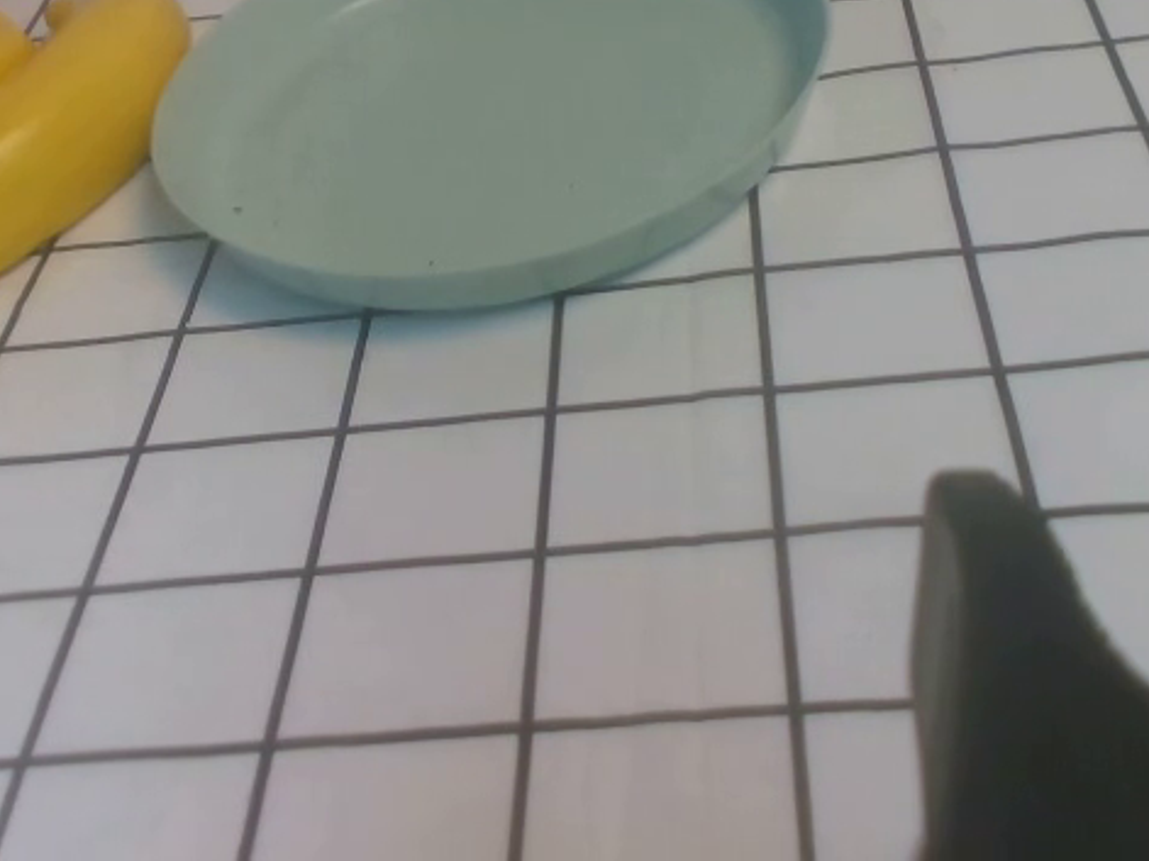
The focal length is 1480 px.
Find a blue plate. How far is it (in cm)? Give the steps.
Pixel: (493, 93)
Edge pixels: (158, 173), (829, 34)
Size in the image = √((829 - 158)² + (173 - 34)²) = 685 px
Actual size ≈ 18.8 cm
Distance = focal length × actual size / size in the image = 1480 × 18.8 / 685 = 40.6 cm
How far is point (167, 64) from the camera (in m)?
0.45
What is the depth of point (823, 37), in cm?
40.7
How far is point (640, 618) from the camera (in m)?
0.29
